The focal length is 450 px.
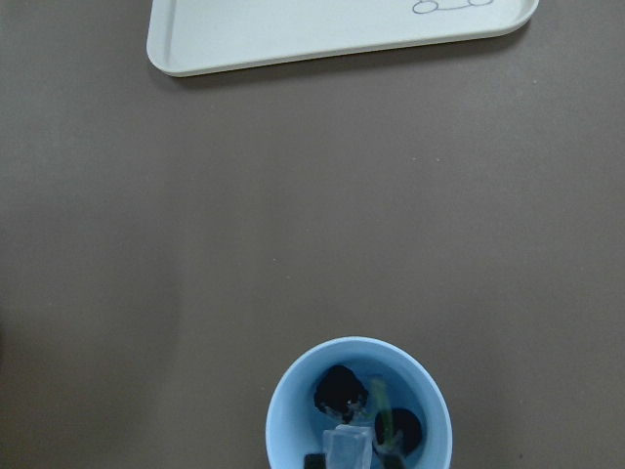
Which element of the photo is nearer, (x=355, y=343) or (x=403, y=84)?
(x=355, y=343)

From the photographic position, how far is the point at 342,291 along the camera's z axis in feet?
0.961

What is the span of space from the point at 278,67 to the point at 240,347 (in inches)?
8.57

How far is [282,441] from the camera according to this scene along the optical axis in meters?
0.202

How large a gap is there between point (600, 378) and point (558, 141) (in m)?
0.150

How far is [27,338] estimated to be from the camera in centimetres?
32.3

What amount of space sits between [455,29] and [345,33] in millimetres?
84

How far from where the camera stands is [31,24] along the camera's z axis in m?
0.431

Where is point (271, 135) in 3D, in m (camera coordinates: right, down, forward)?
(-0.032, -0.074, 0.341)

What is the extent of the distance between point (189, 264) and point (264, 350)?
8.2 cm

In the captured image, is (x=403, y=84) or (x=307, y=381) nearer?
(x=307, y=381)

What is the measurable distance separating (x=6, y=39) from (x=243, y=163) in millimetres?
293

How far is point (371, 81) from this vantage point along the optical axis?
340mm

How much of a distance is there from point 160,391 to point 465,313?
20.0 centimetres

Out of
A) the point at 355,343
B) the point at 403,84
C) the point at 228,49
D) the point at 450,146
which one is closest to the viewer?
the point at 355,343

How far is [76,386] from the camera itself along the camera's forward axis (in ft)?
1.001

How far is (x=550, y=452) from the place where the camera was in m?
0.244

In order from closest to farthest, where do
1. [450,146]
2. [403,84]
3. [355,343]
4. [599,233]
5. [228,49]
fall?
[355,343] → [599,233] → [450,146] → [403,84] → [228,49]

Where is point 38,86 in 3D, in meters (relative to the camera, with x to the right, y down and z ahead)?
(-0.246, -0.131, 0.402)

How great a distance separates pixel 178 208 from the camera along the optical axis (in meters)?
0.335

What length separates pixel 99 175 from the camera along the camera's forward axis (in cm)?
35.8

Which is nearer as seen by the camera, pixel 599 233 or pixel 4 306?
pixel 599 233

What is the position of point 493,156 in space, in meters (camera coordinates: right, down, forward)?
(0.121, -0.051, 0.304)
